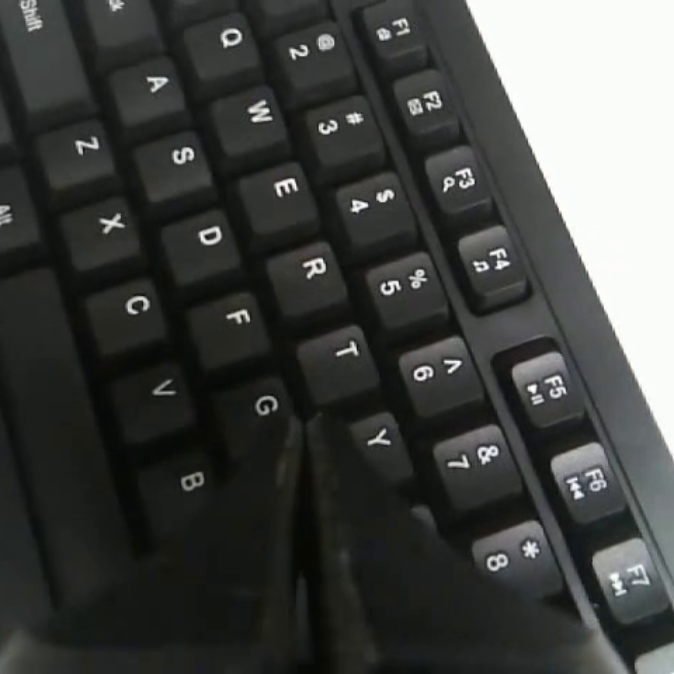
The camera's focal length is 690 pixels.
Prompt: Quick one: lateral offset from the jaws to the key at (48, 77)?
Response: 0.056 m to the left

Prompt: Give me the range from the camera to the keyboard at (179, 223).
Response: 0.148 m

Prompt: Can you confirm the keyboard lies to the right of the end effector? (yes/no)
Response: No

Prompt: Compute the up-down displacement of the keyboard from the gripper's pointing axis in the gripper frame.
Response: 0.039 m up

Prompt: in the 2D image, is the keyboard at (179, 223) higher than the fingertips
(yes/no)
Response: Yes

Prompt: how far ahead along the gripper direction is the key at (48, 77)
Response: 0.063 m

